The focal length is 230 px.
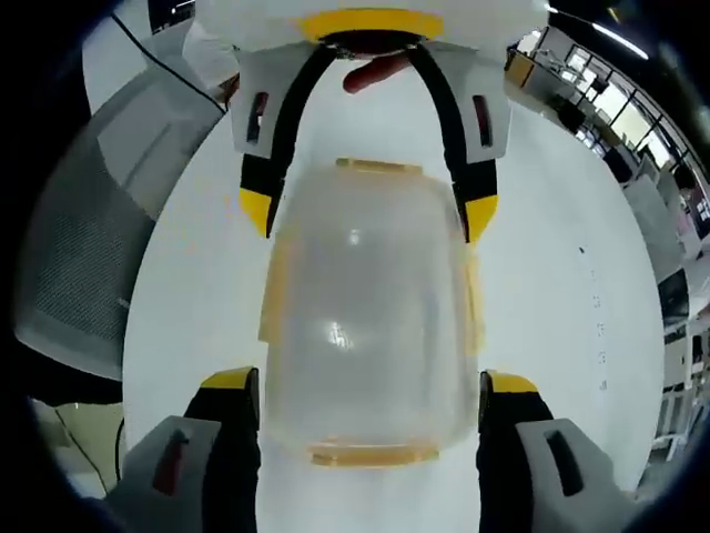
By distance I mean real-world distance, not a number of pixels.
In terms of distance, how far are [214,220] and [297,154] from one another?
0.122 m

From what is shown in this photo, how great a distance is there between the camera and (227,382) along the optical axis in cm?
8.1

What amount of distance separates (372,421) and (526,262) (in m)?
0.229

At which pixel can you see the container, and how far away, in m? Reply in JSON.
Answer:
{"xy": [372, 322], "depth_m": 0.193}

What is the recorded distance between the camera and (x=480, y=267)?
213 mm

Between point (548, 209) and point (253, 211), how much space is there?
37.6 cm

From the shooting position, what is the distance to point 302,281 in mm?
199

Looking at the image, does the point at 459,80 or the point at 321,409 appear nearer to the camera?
the point at 459,80

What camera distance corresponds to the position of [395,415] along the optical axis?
16.6 centimetres

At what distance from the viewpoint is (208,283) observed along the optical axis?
182mm

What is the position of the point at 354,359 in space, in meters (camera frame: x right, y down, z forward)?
(-0.008, 0.071, 0.180)

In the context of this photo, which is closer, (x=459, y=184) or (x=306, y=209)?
(x=459, y=184)

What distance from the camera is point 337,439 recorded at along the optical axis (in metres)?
0.152

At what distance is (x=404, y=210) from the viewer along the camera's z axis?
234 mm

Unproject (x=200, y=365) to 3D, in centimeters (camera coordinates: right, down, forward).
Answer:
(-14.1, 8.2, 15.4)

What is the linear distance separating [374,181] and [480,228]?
0.490ft

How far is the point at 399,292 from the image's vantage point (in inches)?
8.03

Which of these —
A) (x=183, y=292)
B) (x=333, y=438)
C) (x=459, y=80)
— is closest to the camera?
(x=459, y=80)

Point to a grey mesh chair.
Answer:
(89,244)
